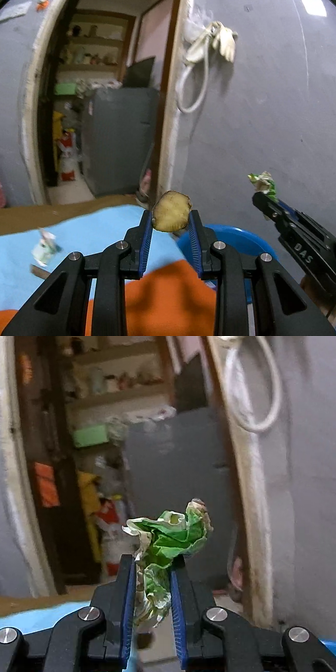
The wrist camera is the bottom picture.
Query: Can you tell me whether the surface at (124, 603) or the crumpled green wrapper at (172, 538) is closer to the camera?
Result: The surface at (124, 603).
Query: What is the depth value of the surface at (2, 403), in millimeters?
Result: 667 millimeters.
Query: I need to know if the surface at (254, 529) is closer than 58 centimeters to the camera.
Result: No.
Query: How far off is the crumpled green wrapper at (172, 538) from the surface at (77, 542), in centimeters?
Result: 156.9 centimeters.
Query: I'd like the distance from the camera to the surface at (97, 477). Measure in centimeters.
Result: 170.5 centimeters.
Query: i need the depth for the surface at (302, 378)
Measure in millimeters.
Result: 590 millimeters.
